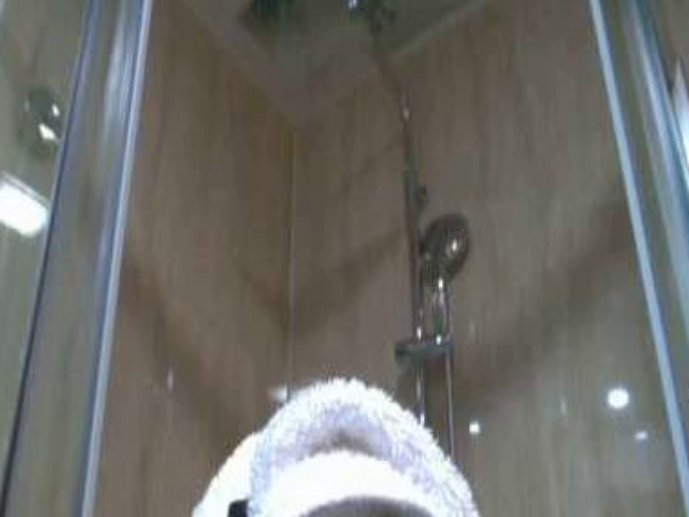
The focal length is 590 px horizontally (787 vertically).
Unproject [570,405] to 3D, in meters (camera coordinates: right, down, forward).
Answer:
(0.367, 0.184, 1.021)

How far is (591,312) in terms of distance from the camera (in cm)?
105.5

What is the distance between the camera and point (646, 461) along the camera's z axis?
0.938 meters

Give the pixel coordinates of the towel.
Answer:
(347,461)

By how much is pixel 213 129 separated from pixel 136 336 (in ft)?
1.555

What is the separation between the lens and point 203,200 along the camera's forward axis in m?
1.298

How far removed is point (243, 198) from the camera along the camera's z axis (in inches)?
55.62

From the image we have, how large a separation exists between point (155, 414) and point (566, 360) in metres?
0.729

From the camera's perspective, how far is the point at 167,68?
128.3cm

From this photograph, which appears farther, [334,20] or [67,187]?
[334,20]

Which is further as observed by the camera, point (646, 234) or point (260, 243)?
point (260, 243)

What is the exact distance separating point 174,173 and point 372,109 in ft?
1.631

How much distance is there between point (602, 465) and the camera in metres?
0.965

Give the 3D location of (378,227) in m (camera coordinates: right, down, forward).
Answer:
(0.067, -0.051, 1.332)

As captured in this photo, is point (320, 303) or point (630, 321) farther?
point (320, 303)

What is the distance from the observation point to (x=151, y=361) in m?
1.070

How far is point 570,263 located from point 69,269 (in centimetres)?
87.4

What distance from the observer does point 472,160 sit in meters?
1.275
